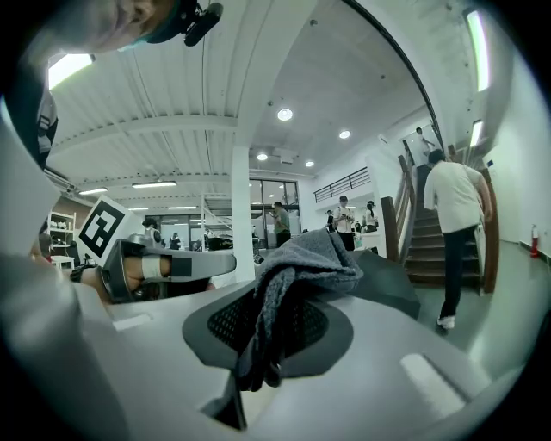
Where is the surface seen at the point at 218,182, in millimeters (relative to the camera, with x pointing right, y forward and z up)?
(-1524, 3329, 955)

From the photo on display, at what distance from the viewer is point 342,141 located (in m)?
6.161

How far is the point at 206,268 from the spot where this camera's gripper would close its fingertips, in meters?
0.067

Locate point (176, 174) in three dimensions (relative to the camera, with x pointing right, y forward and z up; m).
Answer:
(-2.565, 2.893, 1.131)

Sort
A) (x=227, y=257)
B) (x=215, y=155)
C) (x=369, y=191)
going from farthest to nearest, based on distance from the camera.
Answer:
(x=369, y=191) > (x=215, y=155) > (x=227, y=257)

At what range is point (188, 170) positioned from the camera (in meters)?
2.856

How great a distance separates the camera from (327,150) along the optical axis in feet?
23.190

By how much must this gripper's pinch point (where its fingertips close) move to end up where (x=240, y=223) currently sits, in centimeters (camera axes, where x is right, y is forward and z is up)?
(-46.4, 167.6, -3.2)

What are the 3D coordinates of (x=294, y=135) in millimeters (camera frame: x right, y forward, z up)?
(1027, 5978, 4142)

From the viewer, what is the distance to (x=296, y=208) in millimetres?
8782

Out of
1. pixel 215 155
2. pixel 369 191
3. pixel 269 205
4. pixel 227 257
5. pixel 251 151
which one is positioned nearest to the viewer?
pixel 227 257

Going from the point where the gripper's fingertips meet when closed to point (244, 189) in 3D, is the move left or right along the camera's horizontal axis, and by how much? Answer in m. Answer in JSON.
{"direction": "left", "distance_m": 0.440}

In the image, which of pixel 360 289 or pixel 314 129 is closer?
pixel 360 289

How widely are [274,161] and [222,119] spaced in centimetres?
640.7

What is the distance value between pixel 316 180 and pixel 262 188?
155.62 inches

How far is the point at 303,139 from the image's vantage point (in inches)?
247.73

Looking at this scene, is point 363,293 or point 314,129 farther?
point 314,129

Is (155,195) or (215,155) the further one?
(155,195)

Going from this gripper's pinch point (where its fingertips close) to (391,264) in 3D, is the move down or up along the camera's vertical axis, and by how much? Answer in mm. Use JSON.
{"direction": "down", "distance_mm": 290}

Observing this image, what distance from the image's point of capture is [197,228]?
6.291 metres

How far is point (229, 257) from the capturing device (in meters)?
0.142

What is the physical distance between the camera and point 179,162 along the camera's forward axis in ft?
7.884

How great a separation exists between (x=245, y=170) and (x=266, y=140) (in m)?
5.403

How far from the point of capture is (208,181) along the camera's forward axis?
127.47 inches

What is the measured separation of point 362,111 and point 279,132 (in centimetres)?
393.4

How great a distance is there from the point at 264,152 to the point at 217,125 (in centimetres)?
584.5

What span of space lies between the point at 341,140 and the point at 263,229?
6.813 meters
